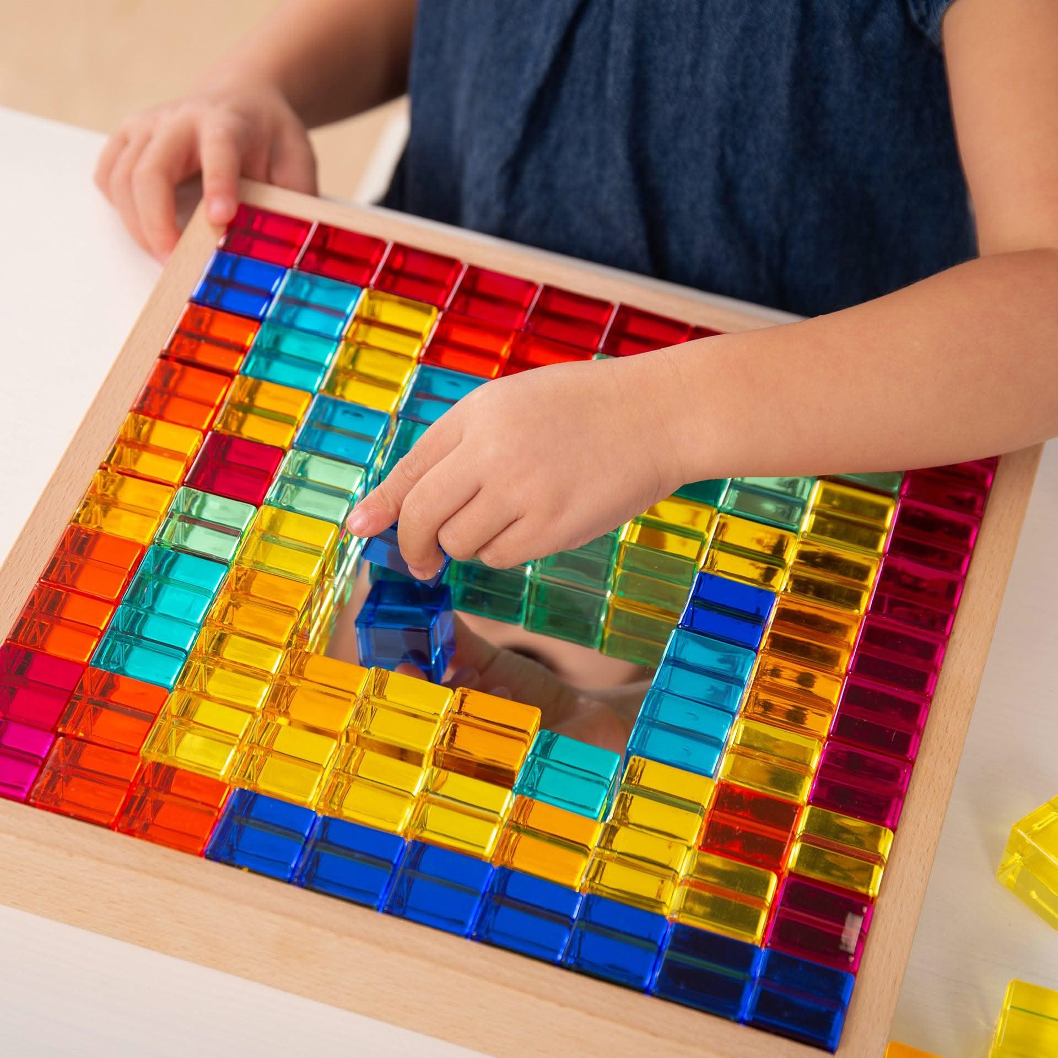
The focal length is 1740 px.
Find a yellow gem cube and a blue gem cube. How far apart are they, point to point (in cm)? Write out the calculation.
Yellow gem cube: pixel (725, 896), depth ~ 45.3 cm
Blue gem cube: pixel (708, 971), depth ~ 44.4 cm
Offset across the image ~ 1.8 cm
Depth offset = 45.3 - 44.4 = 0.9 cm
Total distance = sqrt(offset across the image**2 + depth offset**2) = sqrt(1.8**2 + 0.9**2) = 2.0 cm
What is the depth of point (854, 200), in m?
0.660
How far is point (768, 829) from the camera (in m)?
0.462
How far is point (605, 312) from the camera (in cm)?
55.1
